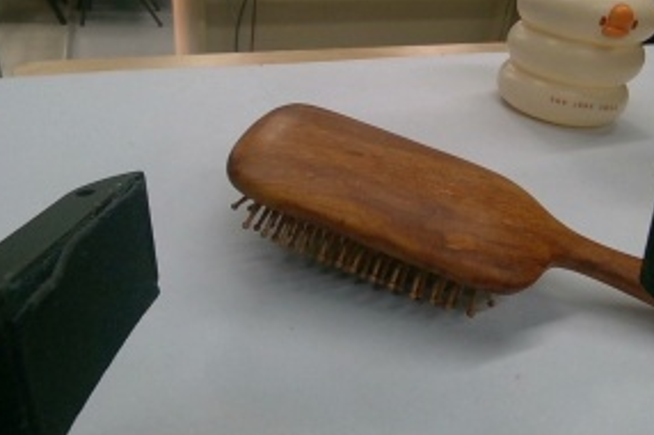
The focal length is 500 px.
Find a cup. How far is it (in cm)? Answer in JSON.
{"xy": [579, 49], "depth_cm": 35.4}
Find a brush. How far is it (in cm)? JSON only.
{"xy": [387, 209], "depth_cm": 18.2}
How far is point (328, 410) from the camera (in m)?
0.157
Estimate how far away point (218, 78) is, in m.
0.402
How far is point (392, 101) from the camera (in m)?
0.398
